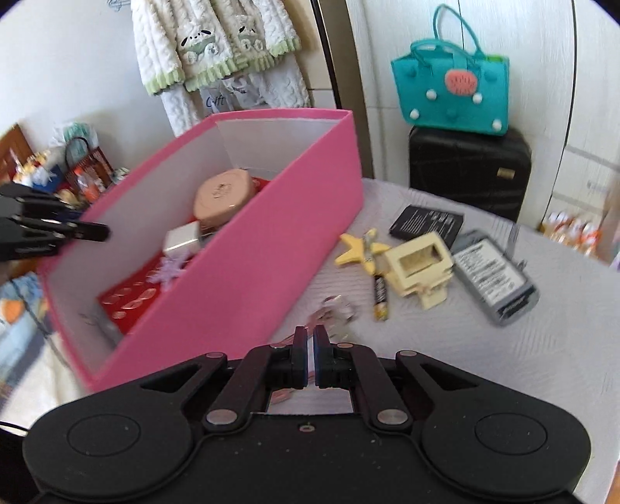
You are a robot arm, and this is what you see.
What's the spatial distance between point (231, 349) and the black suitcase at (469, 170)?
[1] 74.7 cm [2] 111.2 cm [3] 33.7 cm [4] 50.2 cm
[1] 74.7 cm
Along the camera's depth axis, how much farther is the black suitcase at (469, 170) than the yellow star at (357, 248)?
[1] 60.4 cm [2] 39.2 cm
[2] 39.2 cm
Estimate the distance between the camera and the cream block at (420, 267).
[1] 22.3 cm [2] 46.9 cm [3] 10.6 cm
[1] 22.3 cm
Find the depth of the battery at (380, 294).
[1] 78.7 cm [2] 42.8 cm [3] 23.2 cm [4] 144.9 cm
[3] 23.2 cm
